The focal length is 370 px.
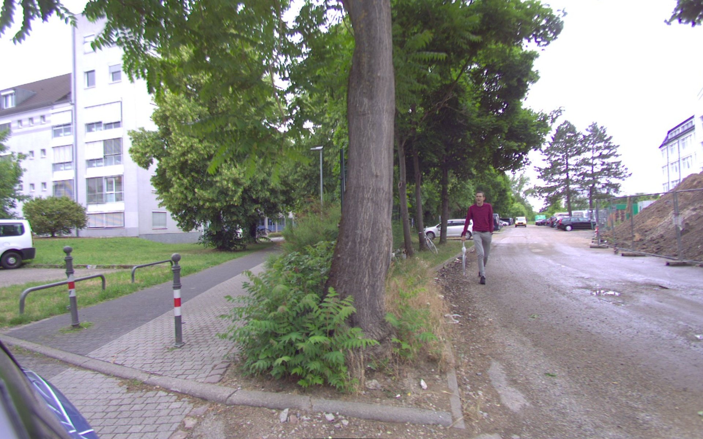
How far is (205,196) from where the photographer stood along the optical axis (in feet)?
54.6

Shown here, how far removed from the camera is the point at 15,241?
48.1 ft

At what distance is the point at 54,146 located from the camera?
3357cm

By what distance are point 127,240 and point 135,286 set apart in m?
22.6

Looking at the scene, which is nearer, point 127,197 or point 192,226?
point 192,226

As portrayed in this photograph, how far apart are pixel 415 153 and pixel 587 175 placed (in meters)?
55.4

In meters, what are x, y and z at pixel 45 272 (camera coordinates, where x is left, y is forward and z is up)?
(10.00, 12.18, -1.77)

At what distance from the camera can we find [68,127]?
3537 cm

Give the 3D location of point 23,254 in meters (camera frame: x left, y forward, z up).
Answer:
(13.09, 14.82, -1.44)

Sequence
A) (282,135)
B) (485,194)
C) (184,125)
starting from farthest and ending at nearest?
(485,194)
(282,135)
(184,125)

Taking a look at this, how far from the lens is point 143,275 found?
9.05 meters

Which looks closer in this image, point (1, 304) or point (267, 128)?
point (267, 128)

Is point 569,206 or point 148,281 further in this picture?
point 569,206

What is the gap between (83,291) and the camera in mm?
7429

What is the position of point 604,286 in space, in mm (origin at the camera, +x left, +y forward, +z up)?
(-5186, 7339, -1335)

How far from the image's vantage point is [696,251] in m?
11.4

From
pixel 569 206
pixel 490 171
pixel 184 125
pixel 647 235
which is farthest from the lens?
pixel 569 206

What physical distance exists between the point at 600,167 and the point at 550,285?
211 ft

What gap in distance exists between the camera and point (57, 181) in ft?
109

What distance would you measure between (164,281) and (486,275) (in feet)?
25.2

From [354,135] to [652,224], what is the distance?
61.0 feet

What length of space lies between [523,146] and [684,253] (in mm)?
6540

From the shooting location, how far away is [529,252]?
14.2 m
